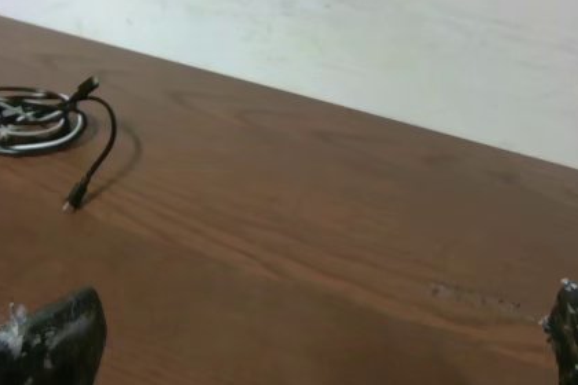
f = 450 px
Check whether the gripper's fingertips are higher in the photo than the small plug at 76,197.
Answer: No.
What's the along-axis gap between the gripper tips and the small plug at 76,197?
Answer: That'd be 25cm.
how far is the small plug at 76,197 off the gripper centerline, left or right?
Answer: Looks like 20cm left.
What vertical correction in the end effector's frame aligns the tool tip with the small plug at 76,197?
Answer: Move 10cm down.
